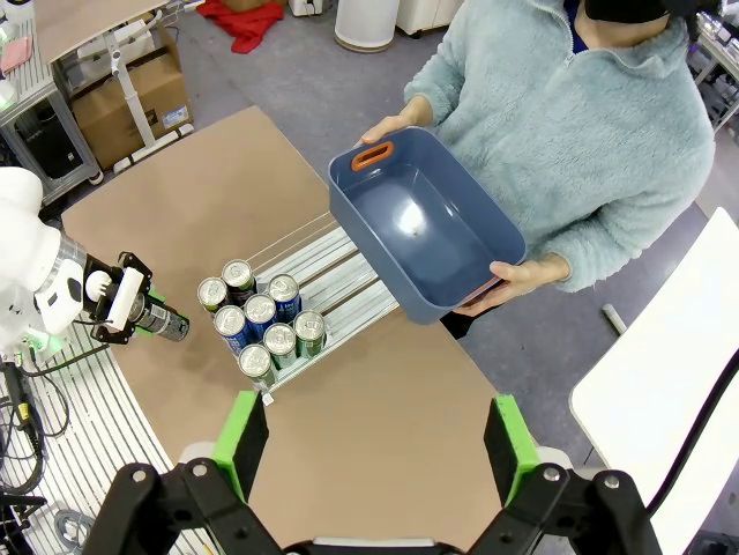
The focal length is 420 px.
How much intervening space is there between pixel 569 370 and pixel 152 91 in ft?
7.939

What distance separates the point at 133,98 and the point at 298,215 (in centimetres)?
133.4

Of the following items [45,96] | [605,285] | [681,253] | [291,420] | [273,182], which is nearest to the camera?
[291,420]

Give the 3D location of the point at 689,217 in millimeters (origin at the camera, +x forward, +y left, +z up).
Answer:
(2342, -2325, 491)

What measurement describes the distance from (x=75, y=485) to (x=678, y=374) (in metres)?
1.528

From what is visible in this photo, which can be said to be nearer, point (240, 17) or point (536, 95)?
point (536, 95)

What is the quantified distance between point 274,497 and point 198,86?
234.9 cm

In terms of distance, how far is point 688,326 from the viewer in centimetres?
92.8

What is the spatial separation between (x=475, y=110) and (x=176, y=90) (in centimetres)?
174.6

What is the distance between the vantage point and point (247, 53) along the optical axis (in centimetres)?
233.1

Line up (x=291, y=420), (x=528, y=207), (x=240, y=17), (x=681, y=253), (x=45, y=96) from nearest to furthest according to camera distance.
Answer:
(x=528, y=207) → (x=291, y=420) → (x=45, y=96) → (x=681, y=253) → (x=240, y=17)

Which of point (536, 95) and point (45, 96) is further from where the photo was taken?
point (45, 96)

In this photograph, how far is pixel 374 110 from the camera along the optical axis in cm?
224.1

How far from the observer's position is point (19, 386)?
0.738m

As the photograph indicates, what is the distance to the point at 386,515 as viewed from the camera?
68.1 cm

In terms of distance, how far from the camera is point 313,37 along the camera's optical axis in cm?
246.0

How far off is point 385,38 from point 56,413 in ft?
8.601

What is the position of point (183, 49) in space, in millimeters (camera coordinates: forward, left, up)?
(2318, 1260, 1610)

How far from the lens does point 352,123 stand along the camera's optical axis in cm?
217.9

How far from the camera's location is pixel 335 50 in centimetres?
242.2

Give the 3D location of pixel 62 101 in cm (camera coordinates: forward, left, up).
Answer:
(130.4, 130.1, 78.6)

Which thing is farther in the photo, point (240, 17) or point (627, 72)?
point (240, 17)

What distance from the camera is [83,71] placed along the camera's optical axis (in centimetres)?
167.1
